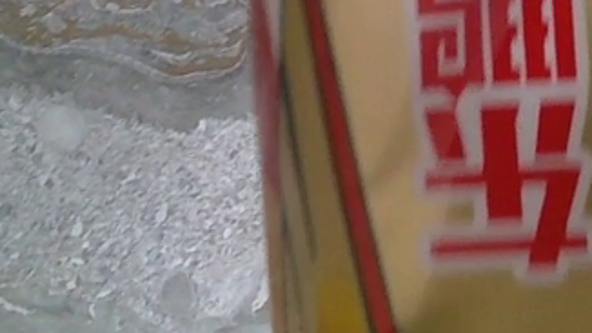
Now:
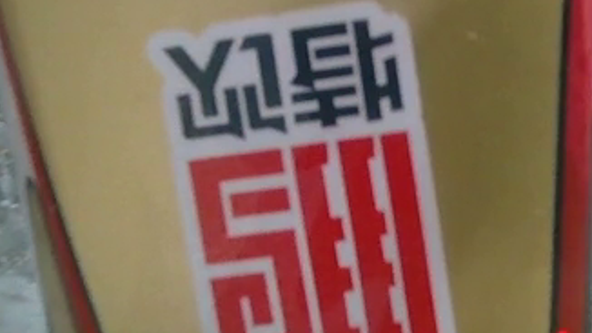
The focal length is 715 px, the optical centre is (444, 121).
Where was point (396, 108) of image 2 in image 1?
moved
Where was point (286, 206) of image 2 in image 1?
moved
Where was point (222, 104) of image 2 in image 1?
moved
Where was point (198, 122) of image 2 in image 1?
moved
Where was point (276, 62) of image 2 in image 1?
moved
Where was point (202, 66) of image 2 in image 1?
moved
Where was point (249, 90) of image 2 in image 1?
moved
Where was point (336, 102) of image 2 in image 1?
moved
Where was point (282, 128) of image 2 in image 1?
moved
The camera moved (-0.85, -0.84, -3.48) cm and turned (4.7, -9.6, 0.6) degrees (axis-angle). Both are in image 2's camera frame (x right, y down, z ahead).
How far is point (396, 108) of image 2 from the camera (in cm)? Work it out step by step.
Same point in image 1: it moved, so can't triangulate
Estimated depth: about 5.2 cm
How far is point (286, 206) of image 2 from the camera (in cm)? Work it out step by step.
Same point in image 1: it moved, so can't triangulate
Estimated depth: about 5.2 cm
